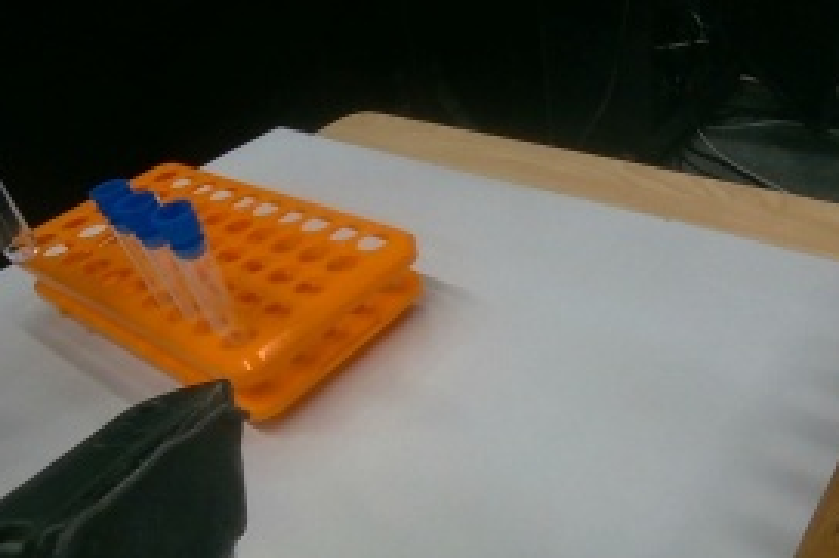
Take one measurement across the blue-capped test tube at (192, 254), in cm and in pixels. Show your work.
Actual size ≈ 6.2 cm
Opposite edges: (167, 203), (232, 333)
Apparent size = sqrt((232 - 167)^2 + (333 - 203)^2) = 145 px
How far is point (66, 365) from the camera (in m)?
0.388
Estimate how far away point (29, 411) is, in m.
0.361
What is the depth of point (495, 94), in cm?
155.8
